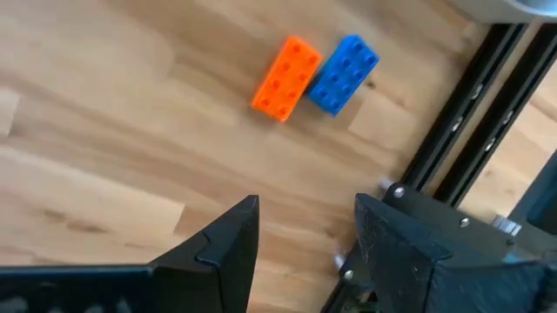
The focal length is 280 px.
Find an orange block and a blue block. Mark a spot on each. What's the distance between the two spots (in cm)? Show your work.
Orange block: at (294, 65), depth ≈ 22.8 cm
Blue block: at (345, 70), depth ≈ 24.0 cm
Difference across the image ≈ 4.3 cm
Depth difference = 24.0 - 22.8 = 1.2 cm
Distance = √(difference across the image² + depth difference²) = √(4.3² + 1.2²) = 4.5 cm
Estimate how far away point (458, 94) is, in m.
0.29
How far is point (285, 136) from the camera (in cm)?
26.9
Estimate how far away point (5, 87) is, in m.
0.21
